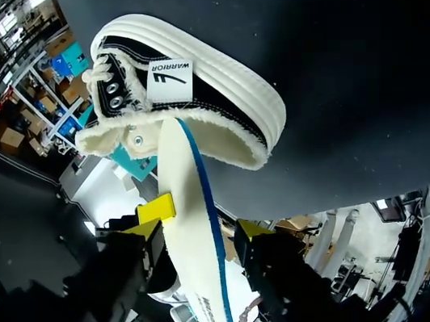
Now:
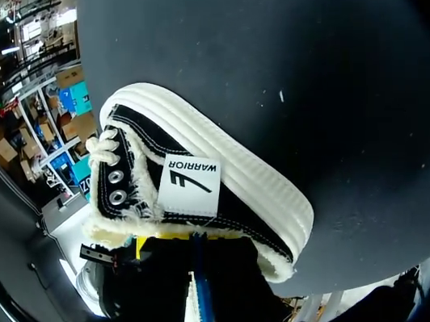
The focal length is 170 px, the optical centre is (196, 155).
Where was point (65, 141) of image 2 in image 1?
[68, 106]
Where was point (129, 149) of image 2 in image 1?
[120, 65]
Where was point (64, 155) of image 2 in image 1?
[70, 119]
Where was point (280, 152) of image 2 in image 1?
[246, 42]
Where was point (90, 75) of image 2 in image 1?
[79, 31]
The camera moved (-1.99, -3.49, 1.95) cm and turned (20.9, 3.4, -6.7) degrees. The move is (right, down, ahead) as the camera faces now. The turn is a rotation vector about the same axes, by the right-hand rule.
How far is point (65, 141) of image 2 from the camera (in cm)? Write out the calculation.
Same point in image 1: (68, 106)
Lens distortion: too large to triangulate
Estimated depth ~ 227.8 cm
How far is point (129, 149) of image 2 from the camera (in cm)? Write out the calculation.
Same point in image 1: (120, 65)
Lens distortion: too large to triangulate
Estimated depth ~ 12.2 cm
